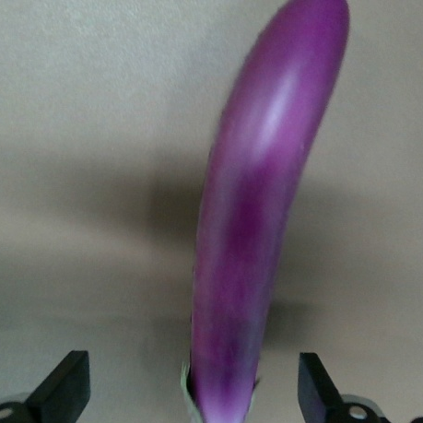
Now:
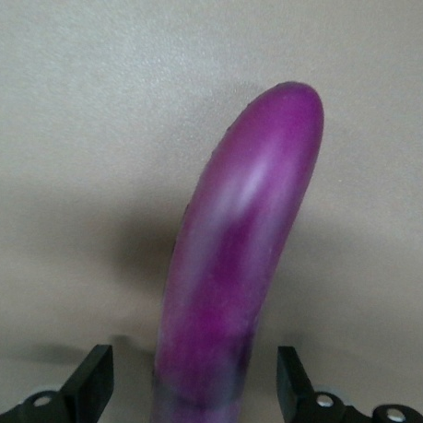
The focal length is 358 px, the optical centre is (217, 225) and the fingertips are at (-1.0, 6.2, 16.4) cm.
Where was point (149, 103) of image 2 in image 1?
[161, 33]
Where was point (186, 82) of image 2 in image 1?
[200, 3]
